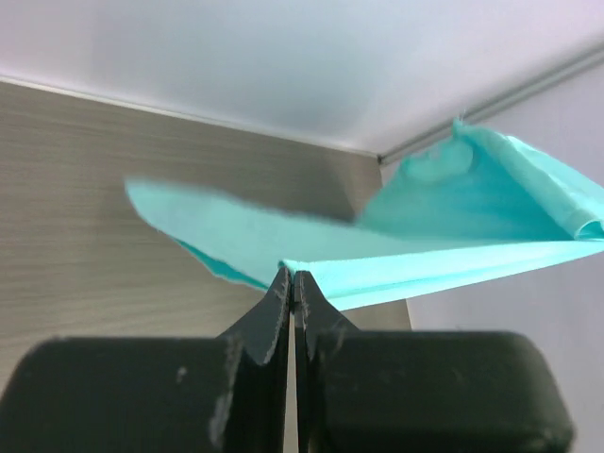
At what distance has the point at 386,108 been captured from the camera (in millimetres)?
735

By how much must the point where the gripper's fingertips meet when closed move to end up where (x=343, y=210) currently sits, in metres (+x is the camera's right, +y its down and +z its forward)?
(0.094, -0.057, 0.669)

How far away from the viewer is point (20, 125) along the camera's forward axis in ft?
1.55

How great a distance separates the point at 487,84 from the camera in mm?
706

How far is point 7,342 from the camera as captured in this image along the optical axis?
408 mm

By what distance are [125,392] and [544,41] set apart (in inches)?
30.59

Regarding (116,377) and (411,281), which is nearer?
(116,377)

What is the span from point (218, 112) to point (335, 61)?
0.723 ft

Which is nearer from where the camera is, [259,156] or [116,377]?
[116,377]

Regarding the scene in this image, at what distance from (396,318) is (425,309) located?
10.6cm

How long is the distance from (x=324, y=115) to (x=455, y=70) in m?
0.24

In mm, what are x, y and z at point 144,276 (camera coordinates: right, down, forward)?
(-222, 68, 517)

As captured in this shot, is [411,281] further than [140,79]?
No

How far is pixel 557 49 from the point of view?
2.071 ft

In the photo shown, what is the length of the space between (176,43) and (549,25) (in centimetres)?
55.8

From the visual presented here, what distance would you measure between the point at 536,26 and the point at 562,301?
47.5cm

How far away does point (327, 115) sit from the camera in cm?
72.5

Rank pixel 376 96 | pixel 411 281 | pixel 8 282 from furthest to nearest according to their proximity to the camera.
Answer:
pixel 376 96
pixel 8 282
pixel 411 281

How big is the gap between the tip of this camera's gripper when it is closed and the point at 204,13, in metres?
0.42

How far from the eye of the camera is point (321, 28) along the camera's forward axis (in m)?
0.49

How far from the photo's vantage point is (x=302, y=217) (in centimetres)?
72.9

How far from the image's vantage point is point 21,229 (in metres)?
0.44

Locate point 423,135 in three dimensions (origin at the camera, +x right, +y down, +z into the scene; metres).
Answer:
(0.286, -0.222, 0.879)

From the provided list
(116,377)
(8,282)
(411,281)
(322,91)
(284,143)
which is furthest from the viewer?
(284,143)

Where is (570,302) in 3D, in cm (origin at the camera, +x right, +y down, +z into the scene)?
(48.8, 13.5, 66.8)

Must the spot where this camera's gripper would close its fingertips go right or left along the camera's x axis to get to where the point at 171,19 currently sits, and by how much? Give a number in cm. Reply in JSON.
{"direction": "left", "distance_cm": 15.4}

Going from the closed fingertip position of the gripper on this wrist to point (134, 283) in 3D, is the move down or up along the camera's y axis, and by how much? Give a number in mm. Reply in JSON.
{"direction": "down", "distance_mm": 57}
